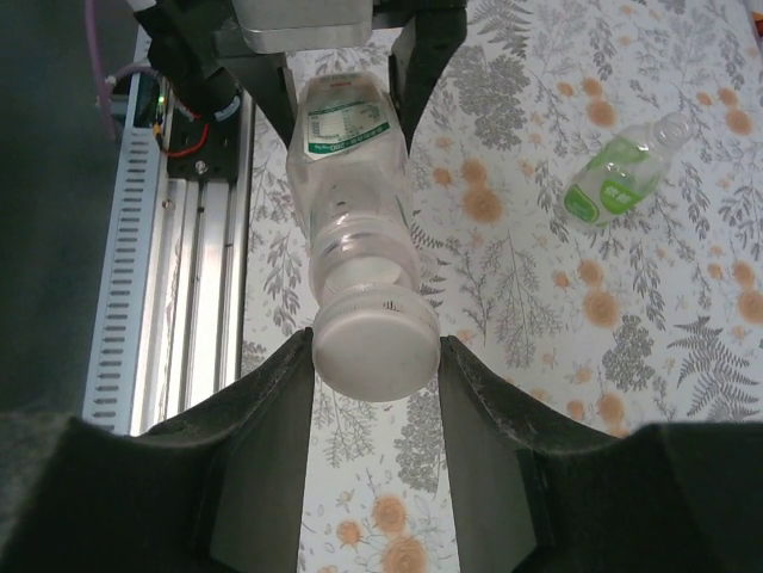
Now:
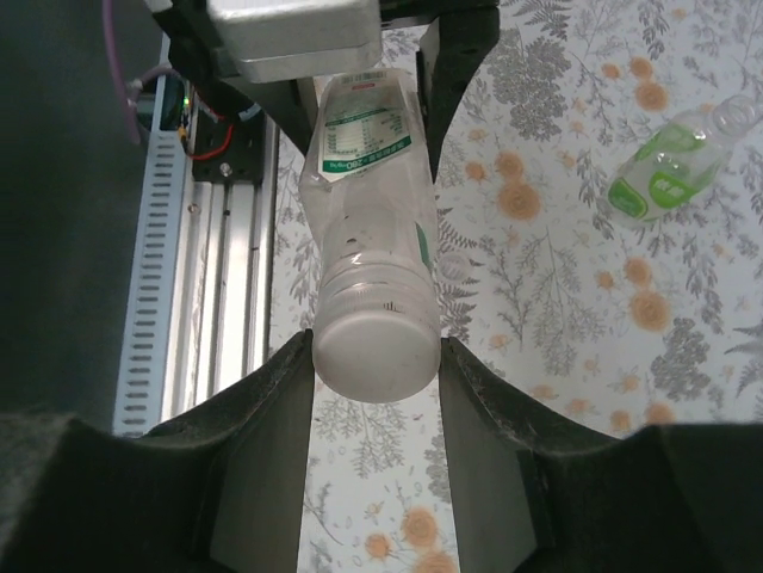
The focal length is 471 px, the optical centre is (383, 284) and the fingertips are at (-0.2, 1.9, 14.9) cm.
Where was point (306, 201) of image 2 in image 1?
[294, 179]
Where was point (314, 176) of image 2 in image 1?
[300, 155]
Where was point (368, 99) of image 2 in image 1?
[347, 94]
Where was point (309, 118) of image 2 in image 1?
[292, 109]
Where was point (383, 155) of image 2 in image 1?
[363, 139]
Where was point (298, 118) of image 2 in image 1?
[283, 106]
